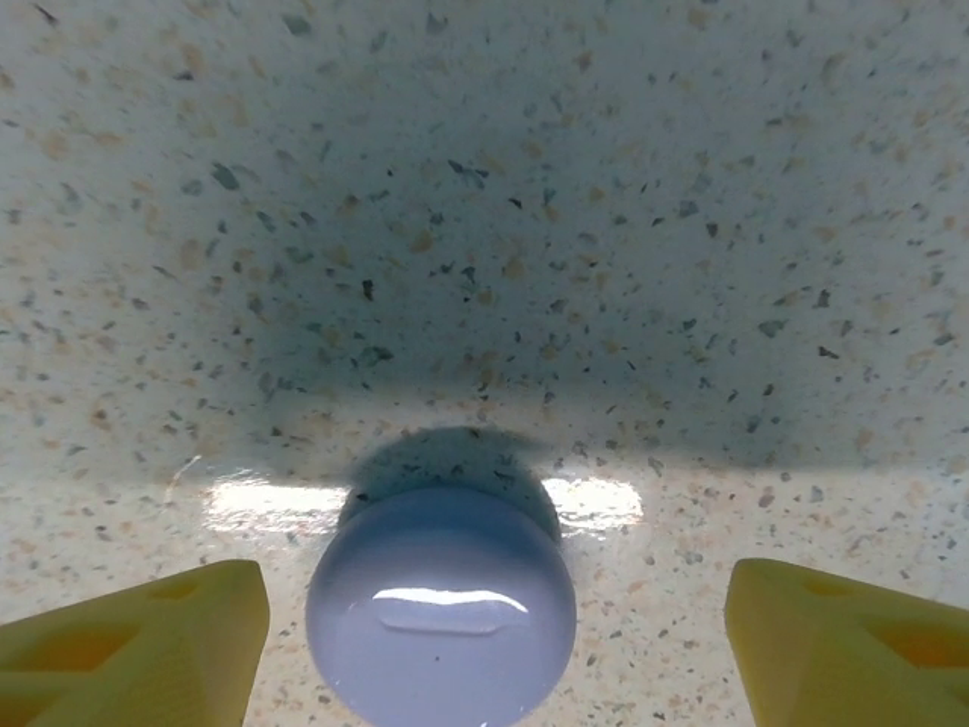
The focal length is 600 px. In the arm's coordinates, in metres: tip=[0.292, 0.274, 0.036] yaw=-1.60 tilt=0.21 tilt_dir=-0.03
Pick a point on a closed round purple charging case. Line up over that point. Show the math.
Closed round purple charging case: pixel (441, 605)
Spot straight below the gripper: (495, 563)
Error right in the image: about -0.010 m
Error up in the image: about -0.008 m
Image right, in the arm's axes = (cos(yaw), sin(yaw)) = (cos(-1.60), sin(-1.60)) = (-0.029, -1.000)
Image up, in the arm's axes = (-sin(yaw), cos(yaw)) = (1.000, -0.029)
Move = error right * image right + error up * image up = -0.010 * (-0.029, -1.000) + (-0.008) * (1.000, -0.029) = (-0.008, 0.010) m
Target = tip + move = (0.292, 0.274) + (-0.008, 0.010) = (0.284, 0.284) m
Length of the move = sqrt((-0.008)^2 + 0.010^2) = 0.013 m
Lined up already (within 0.02 m)? 0.013 < 0.02, so yes
